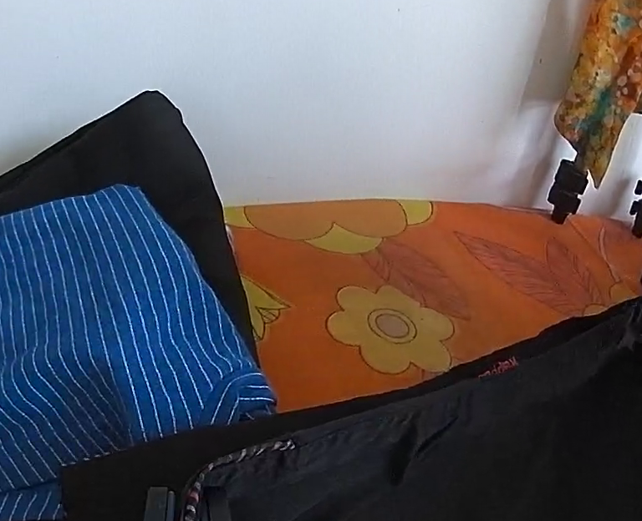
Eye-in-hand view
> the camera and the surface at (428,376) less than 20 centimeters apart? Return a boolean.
false
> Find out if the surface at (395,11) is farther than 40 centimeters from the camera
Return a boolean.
false
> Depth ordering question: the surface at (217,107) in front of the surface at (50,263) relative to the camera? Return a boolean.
false
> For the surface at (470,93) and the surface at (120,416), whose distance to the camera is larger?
the surface at (470,93)
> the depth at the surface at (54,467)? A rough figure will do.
13 centimeters
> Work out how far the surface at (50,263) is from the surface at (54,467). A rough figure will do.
8 centimeters
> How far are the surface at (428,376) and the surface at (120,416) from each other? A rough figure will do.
16 centimeters
